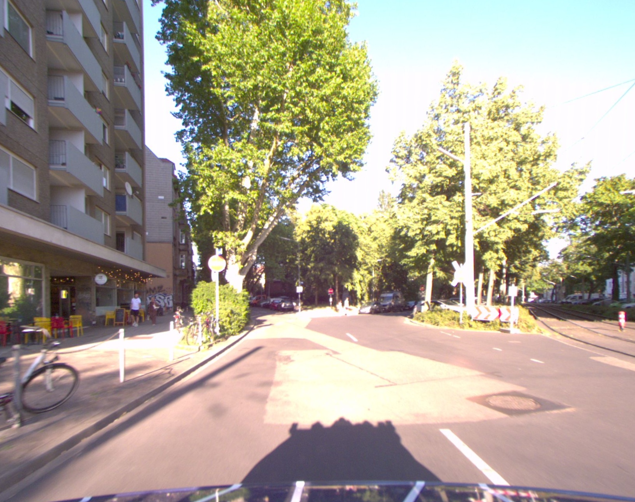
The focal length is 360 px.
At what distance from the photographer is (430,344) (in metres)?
13.0

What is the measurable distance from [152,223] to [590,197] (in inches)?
1703

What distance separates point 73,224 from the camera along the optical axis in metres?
15.3

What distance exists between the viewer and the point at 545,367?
838 cm

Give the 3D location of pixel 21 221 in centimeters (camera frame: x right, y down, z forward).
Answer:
(-901, -88, 1061)

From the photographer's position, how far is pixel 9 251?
11978 millimetres

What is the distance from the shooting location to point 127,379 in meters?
6.78

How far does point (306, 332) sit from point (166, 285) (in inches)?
1135

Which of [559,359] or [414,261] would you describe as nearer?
[559,359]

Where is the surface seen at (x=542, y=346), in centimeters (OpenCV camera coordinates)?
(749, 323, 1187)

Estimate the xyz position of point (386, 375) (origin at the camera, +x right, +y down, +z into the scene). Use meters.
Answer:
(1.55, 2.80, 7.73)

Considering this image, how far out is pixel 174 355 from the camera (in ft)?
31.9

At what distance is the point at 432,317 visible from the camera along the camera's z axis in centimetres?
2251

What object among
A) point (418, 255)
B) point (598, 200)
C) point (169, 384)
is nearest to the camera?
point (169, 384)

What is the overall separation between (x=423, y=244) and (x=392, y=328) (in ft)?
21.9

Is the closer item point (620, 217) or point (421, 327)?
point (421, 327)

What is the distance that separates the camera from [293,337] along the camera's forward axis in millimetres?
15083

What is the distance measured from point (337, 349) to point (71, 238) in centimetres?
1106

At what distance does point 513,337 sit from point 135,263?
66.6 ft

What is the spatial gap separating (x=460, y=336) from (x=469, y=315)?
155 inches

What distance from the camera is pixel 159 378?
688cm

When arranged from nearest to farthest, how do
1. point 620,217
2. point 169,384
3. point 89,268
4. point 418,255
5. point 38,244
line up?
point 169,384 → point 38,244 → point 89,268 → point 418,255 → point 620,217

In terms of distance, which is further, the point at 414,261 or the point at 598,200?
the point at 598,200
